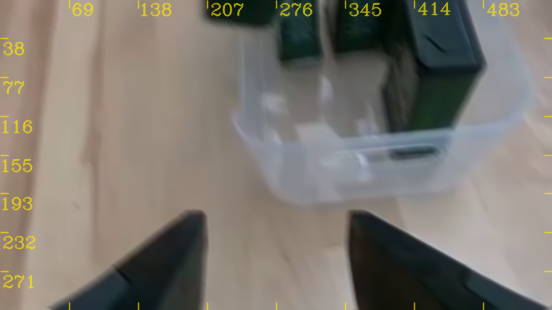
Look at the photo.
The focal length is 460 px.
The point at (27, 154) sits 318 millimeters from the camera.
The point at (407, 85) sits 245 millimeters from the camera.
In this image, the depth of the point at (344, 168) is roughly 246 millimeters.
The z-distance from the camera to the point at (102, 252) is 275 millimeters.
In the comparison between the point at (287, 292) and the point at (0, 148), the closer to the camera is the point at (287, 292).
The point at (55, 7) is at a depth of 400 millimeters.
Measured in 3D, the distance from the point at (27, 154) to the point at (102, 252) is 106 millimeters.
